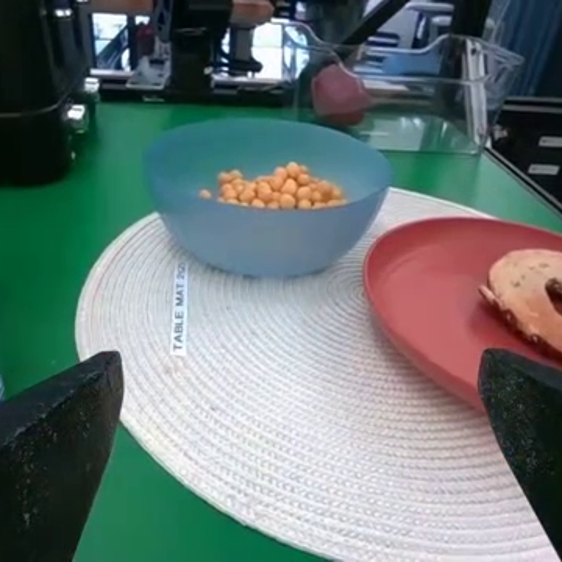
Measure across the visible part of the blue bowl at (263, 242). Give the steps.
Real size ≈ 14.8 cm
Edge pixels: (153, 197), (384, 197)
Apparent size = 384 - 153 = 231 px
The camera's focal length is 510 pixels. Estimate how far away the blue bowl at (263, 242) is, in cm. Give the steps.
Depth = focal length · real size / apparent size = 510 · 14.8 / 231 = 32.7 cm
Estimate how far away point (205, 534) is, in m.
0.204
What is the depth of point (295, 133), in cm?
42.8
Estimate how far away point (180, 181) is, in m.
0.400
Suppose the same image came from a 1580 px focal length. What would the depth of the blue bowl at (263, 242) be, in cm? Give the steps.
Depth = focal length · real size / apparent size = 1580 · 14.8 / 231 = 101.2 cm
